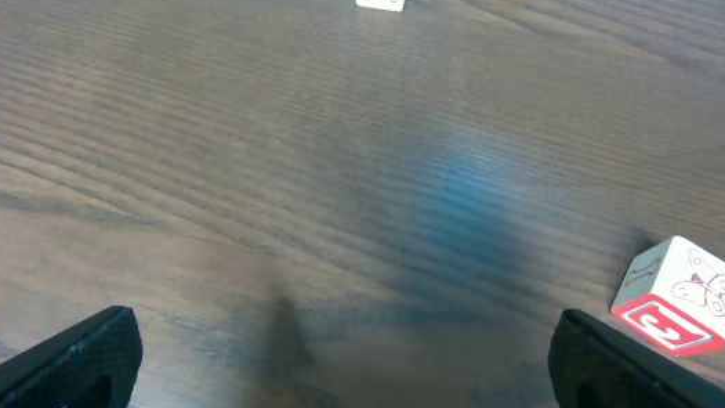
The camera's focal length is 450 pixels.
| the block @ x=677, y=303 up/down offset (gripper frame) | down by 0.042 m |
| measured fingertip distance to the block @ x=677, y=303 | 0.141 m |
